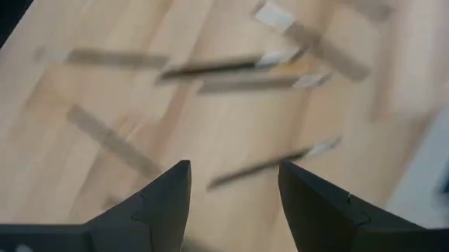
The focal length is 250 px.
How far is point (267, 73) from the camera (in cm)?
28.0
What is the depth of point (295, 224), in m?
0.089
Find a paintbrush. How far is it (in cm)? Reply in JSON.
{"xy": [326, 146], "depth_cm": 26.1}
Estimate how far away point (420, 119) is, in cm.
27.4
